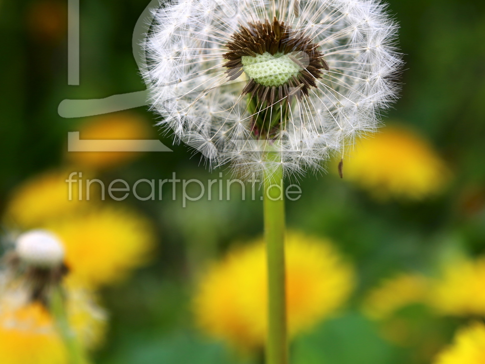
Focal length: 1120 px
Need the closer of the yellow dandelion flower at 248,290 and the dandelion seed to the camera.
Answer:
The dandelion seed
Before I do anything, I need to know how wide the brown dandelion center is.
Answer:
0.016 m
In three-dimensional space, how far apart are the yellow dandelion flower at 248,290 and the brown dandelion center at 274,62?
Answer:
0.109 m
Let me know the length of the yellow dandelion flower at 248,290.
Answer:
0.040 m
